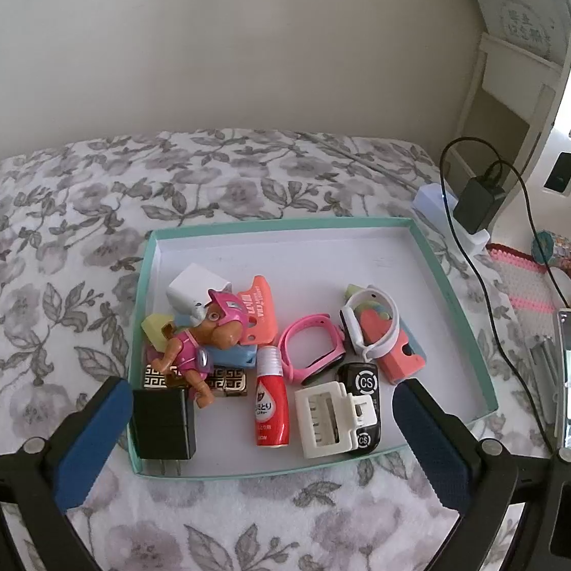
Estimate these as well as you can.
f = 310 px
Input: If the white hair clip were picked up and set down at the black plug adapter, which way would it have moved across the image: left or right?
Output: left
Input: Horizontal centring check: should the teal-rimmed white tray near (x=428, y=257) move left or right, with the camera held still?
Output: left
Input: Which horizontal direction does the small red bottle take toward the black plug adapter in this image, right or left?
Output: left
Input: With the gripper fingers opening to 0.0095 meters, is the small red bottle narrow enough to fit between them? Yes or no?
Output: No.
